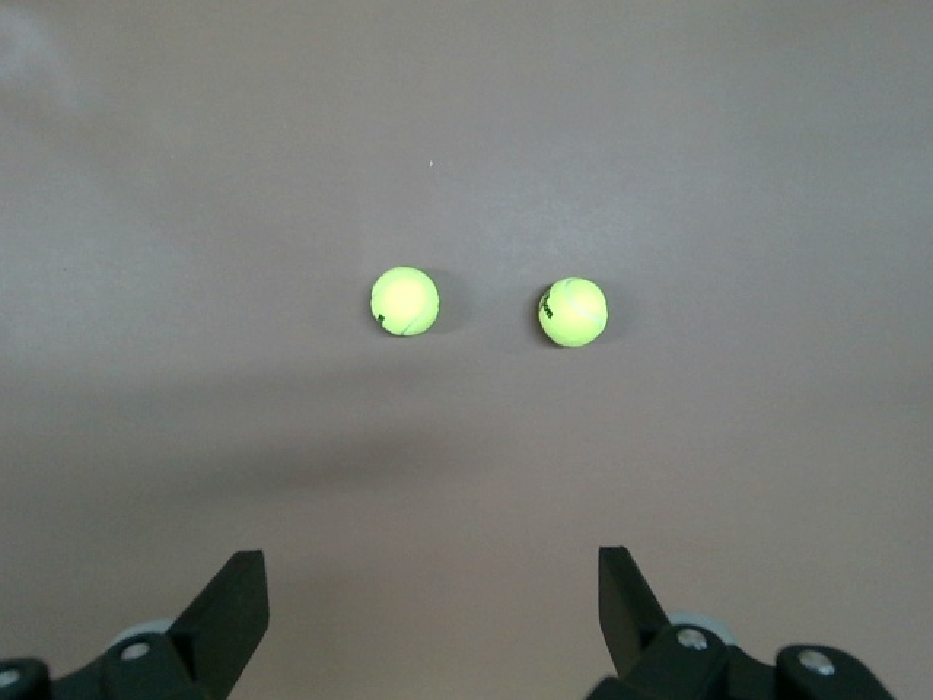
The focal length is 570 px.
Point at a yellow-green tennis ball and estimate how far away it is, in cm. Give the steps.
Position in the image: (406, 302)
Edge pixels: (404, 267), (404, 334)
Size in pixels = 334 − 267 = 67 px
Actual size ≈ 6.4 cm
Distance = focal length × actual size / size in pixels = 570 × 6.4 / 67 = 54.4 cm
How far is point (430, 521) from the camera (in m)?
0.618
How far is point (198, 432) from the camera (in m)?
0.602
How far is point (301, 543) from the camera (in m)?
0.618
